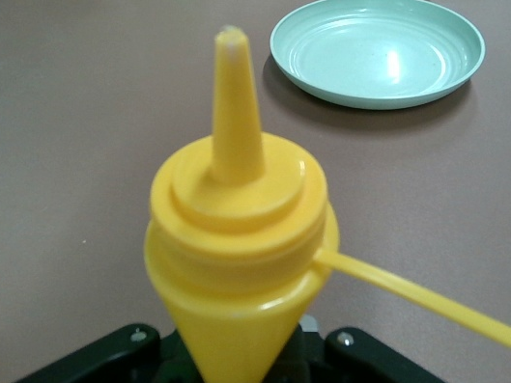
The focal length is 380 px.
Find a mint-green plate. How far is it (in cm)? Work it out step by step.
Location: (366, 51)
Edge pixels: (271, 51), (484, 51)
Span in pixels = 484 − 271 = 213 px
Actual span ≈ 19.2 cm
Distance from the camera = focal length × actual span ÷ span in pixels = 380 × 19.2 ÷ 213 = 34.3 cm
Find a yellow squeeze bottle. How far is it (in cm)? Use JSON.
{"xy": [241, 224], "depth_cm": 7.3}
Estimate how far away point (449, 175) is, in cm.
26.6
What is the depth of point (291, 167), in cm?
8.1
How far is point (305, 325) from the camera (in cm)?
19.6
